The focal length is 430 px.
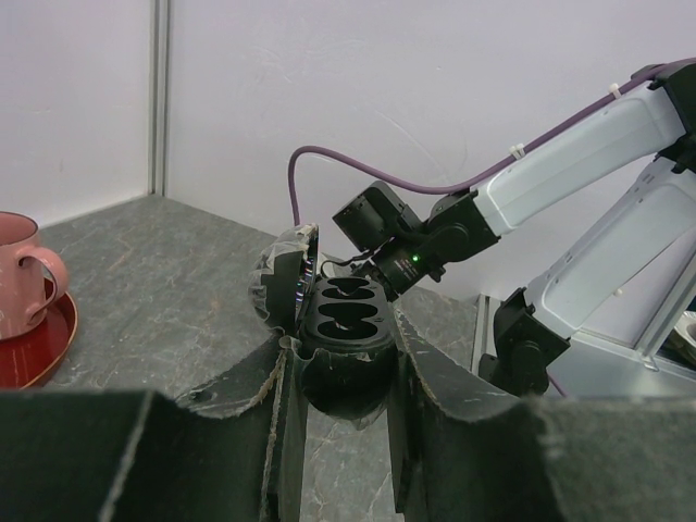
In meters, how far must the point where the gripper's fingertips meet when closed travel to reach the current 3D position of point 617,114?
0.343

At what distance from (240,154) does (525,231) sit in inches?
22.36

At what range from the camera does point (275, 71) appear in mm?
780

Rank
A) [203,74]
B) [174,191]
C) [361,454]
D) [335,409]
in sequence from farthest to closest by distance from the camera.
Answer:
[174,191] > [203,74] > [361,454] > [335,409]

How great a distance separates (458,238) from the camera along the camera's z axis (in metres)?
0.428

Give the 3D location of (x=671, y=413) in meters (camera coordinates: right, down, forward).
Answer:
(0.025, 0.012, 0.033)

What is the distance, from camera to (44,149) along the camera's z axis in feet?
2.227

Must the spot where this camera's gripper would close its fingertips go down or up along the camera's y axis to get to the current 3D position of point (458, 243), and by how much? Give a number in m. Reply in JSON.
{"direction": "up", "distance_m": 0.038}

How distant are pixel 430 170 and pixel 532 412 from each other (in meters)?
0.755

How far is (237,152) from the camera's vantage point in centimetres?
86.1

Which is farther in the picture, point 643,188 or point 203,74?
point 203,74

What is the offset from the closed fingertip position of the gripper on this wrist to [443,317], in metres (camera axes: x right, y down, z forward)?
(0.151, 0.073, 0.567)

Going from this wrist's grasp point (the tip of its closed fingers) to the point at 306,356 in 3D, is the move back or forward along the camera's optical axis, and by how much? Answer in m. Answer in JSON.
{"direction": "back", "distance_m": 0.042}

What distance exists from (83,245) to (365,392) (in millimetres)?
706

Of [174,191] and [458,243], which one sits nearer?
[458,243]

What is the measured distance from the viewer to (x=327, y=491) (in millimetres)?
390

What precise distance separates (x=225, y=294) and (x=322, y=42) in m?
0.462

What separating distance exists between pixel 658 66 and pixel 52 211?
0.869m

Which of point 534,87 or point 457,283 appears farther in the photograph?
point 457,283

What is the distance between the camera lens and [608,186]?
68.5cm

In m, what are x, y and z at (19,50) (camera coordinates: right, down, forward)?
(-0.477, -0.302, 0.601)

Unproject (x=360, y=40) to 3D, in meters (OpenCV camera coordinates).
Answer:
(0.010, -0.376, 0.717)

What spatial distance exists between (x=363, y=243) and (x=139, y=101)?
63.6cm

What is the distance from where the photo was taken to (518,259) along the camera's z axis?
2.534ft

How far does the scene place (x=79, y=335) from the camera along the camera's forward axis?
49.3 cm

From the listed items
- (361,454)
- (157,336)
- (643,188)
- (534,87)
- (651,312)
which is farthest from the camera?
(651,312)

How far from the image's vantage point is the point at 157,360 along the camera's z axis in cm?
48.5
